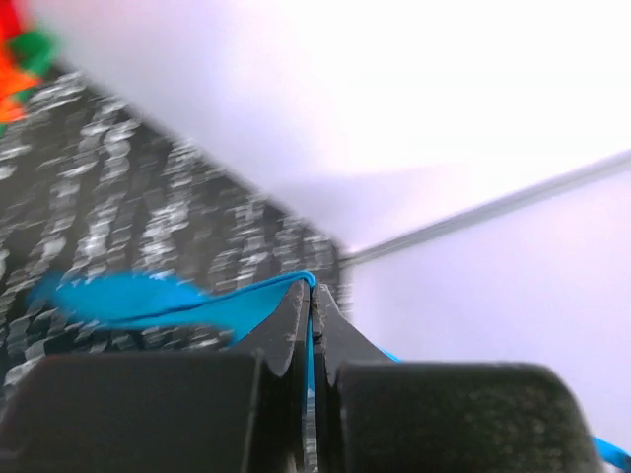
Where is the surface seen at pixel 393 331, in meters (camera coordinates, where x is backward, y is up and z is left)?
(-1.083, -0.258, -0.217)

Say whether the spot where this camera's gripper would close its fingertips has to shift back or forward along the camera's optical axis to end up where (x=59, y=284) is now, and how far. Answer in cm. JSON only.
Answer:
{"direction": "forward", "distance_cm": 40.9}

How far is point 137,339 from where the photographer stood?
0.622 metres

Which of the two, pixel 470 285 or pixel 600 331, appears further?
pixel 470 285

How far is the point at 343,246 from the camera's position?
4.031 ft

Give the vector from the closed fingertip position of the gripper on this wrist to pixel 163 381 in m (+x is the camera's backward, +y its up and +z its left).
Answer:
(0.117, 0.007, 0.011)

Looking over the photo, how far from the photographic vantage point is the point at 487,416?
0.030 m

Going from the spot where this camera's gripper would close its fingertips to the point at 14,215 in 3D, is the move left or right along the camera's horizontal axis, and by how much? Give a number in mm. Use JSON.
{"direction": "left", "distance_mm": 431}

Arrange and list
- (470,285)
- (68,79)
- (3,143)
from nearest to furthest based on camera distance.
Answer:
(3,143) < (68,79) < (470,285)

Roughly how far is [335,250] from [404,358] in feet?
1.207

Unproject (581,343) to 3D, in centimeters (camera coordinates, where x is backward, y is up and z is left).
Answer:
(-80.2, -21.8, -55.8)

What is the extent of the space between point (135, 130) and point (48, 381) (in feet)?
2.725

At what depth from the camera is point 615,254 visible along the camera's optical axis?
827 mm

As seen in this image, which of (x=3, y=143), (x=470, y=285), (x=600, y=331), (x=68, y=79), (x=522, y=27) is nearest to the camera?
(x=3, y=143)

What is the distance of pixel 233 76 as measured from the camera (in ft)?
2.297

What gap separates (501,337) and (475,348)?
0.214 ft

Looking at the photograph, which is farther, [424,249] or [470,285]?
[424,249]

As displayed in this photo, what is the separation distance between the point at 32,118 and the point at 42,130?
0.86 inches

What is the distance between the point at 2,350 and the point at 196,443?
2.011 ft

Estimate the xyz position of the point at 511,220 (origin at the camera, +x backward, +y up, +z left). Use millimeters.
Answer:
(-1003, 52, -510)

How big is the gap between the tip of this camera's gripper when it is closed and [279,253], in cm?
82.7

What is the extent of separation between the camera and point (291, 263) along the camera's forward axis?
993 millimetres

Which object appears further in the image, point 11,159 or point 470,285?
point 470,285

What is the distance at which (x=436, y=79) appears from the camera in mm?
703

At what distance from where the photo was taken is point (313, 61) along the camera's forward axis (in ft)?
2.213

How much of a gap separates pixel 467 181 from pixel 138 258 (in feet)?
2.513

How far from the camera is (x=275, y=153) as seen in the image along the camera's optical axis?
34.52 inches
